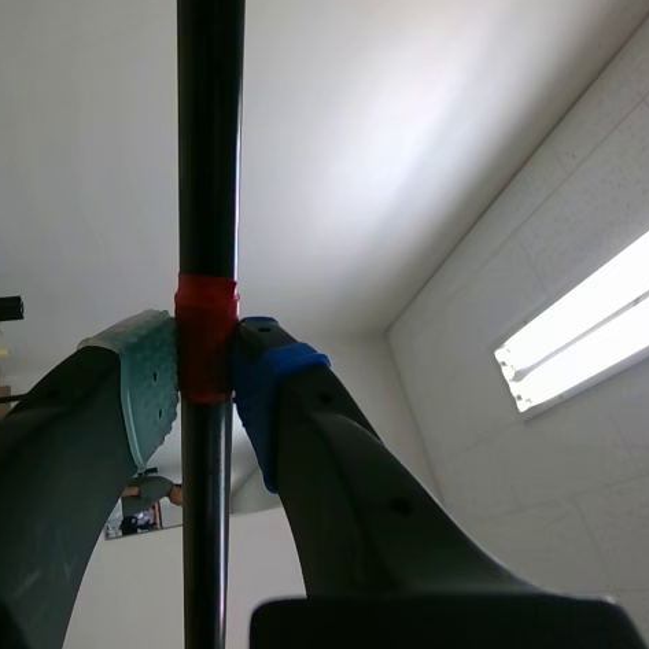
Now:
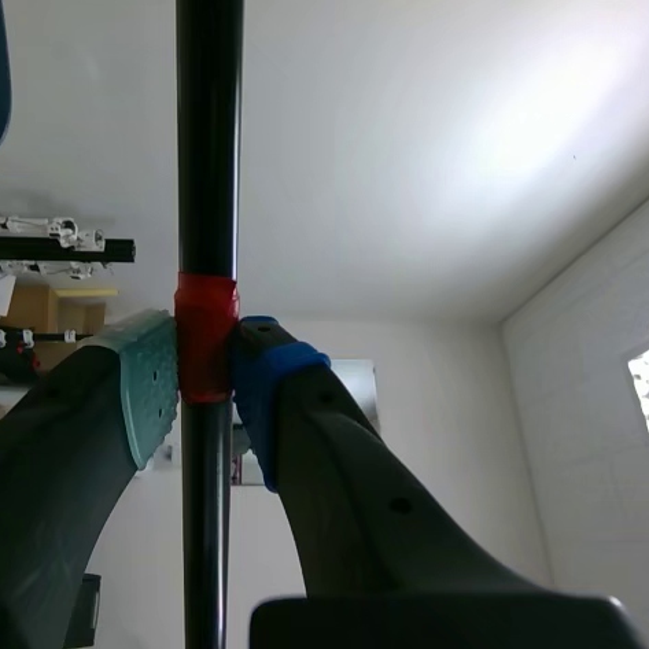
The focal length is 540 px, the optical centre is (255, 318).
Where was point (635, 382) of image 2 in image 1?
[502, 368]
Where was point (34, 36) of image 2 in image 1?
out of view
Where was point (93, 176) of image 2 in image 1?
out of view
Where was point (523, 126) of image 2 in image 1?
[376, 155]
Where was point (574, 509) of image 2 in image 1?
[472, 492]
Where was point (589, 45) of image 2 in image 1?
[418, 85]
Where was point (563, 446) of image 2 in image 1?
[454, 436]
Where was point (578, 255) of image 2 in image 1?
[441, 263]
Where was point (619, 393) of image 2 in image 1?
[491, 380]
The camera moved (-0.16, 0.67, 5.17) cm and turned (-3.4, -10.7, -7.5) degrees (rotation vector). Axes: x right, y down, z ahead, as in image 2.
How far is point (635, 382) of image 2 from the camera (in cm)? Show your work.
Match in image 1: (502, 368)
Lens distortion: too large to triangulate
Depth by eye ≈ 185.9 cm
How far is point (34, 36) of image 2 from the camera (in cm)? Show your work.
Match in image 1: out of view, so can't triangulate
Depth by eye ≈ 128.2 cm
